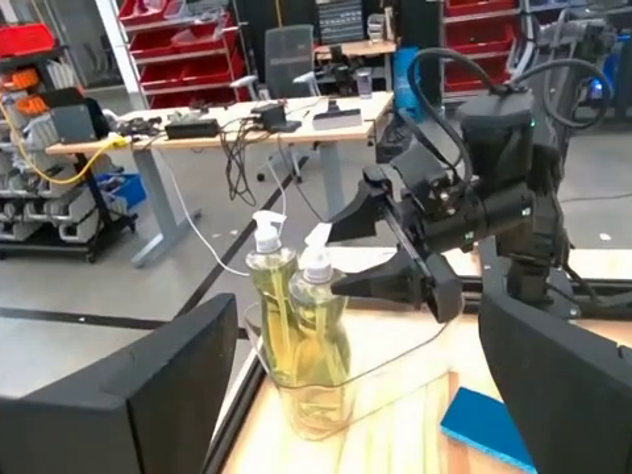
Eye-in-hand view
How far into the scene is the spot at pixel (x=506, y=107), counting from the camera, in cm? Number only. 36
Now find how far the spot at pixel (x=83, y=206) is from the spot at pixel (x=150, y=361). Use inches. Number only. 118
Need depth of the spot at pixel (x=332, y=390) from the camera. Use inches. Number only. 18
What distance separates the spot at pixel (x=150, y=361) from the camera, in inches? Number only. 3
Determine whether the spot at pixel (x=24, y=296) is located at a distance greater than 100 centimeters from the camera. yes
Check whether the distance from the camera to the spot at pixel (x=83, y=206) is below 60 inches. no
